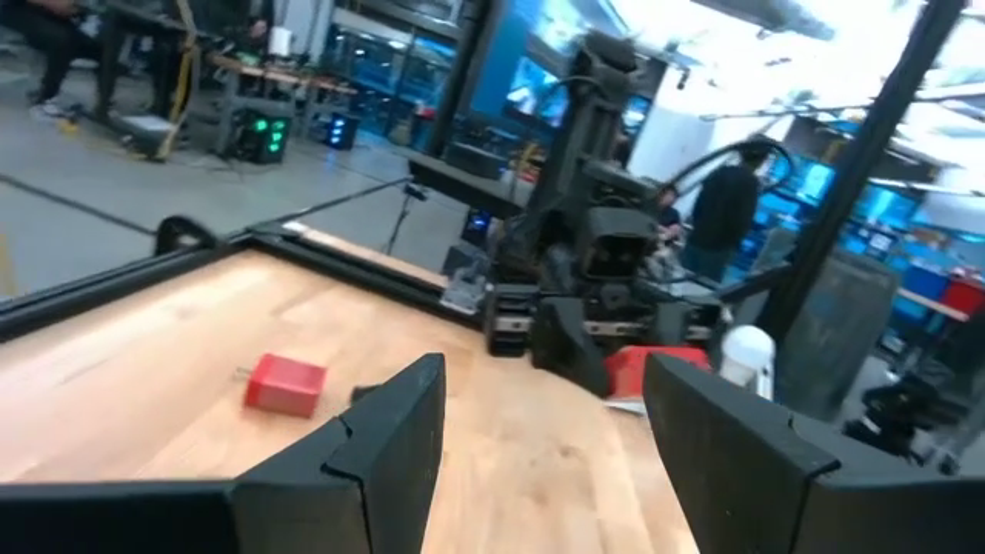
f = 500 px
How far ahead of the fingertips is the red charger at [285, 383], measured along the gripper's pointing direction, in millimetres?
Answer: It's 254 mm.
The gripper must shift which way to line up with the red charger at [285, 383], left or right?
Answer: Looks like left.
